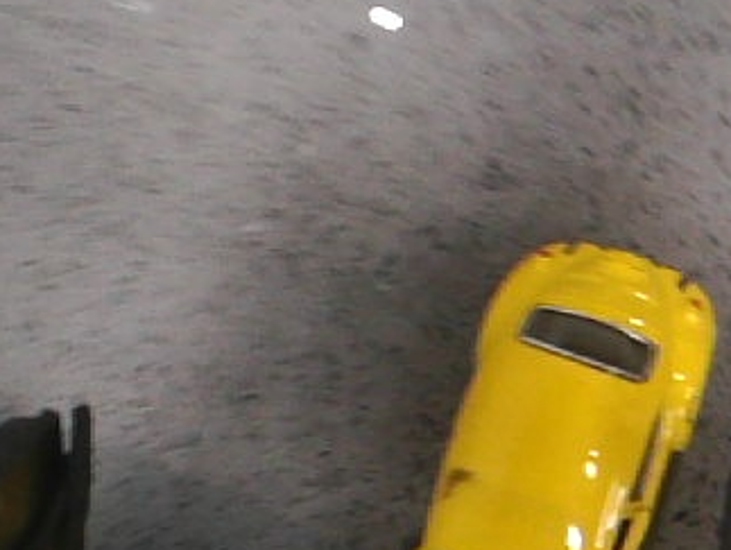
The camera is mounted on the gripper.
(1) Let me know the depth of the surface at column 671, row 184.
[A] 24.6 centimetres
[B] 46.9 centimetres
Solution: A
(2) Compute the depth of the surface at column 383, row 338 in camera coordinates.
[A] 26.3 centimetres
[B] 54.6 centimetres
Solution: A
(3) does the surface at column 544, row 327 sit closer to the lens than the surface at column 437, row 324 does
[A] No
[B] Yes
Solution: B
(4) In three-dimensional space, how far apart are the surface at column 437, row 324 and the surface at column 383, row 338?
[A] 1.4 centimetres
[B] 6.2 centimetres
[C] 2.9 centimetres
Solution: A
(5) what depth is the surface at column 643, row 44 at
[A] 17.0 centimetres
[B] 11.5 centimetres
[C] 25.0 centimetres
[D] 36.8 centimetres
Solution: C
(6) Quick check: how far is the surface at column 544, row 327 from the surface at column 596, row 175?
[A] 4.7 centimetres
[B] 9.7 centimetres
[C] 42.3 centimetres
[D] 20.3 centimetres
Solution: A
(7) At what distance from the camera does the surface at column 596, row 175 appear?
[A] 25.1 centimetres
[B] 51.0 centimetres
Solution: A
